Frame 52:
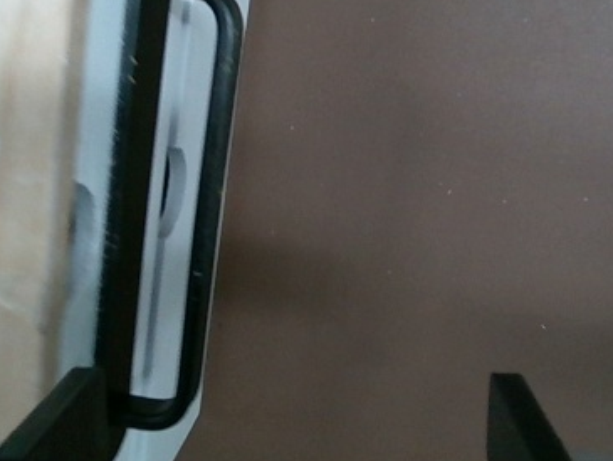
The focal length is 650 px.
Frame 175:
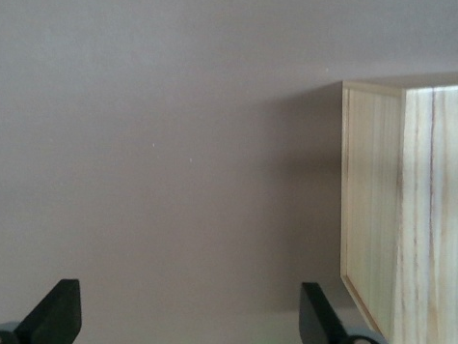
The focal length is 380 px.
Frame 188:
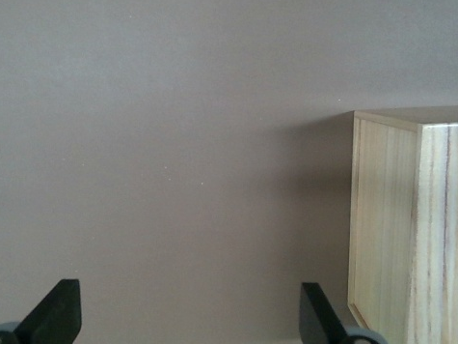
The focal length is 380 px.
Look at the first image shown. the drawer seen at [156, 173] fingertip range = 97 millimetres
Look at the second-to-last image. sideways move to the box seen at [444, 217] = 265 millimetres to the right
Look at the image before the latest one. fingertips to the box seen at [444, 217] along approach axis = 247 millimetres
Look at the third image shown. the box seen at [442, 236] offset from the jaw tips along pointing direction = 246 millimetres
